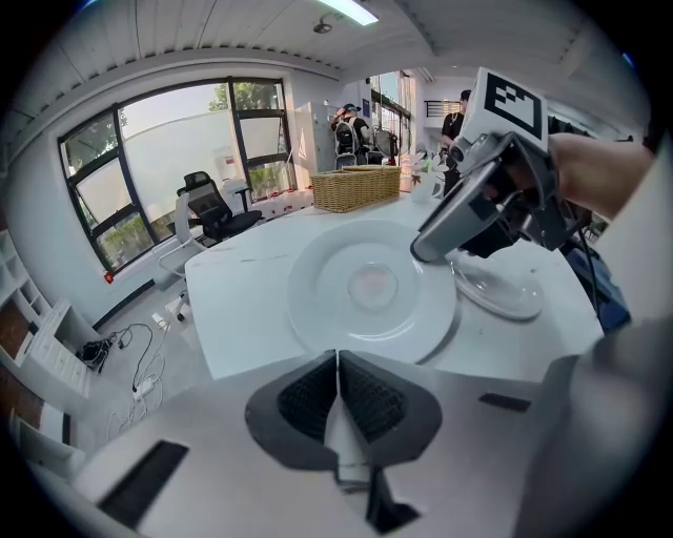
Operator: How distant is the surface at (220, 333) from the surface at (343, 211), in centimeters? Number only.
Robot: 35.1
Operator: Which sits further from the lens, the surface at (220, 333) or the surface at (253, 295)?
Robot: surface at (253, 295)
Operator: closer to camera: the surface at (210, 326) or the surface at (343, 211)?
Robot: surface at (210, 326)
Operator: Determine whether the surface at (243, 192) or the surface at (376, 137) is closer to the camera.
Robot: surface at (243, 192)
